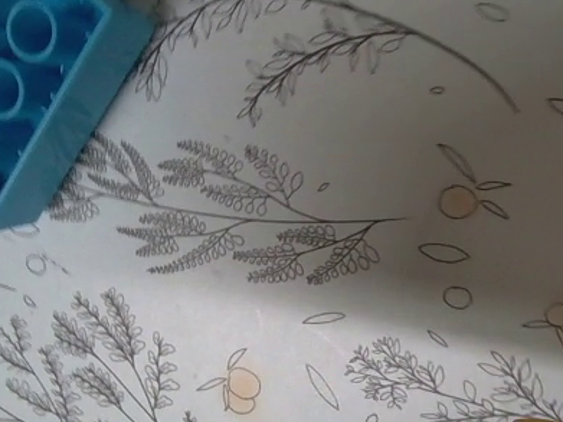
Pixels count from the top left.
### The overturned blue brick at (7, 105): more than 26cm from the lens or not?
no

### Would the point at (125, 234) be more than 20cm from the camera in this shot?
no

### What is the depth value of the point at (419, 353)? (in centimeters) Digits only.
14

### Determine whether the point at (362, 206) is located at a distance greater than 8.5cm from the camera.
yes

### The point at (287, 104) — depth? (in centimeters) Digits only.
14

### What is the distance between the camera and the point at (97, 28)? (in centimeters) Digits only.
12

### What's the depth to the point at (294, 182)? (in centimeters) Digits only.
14

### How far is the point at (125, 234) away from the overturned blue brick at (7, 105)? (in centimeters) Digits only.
4

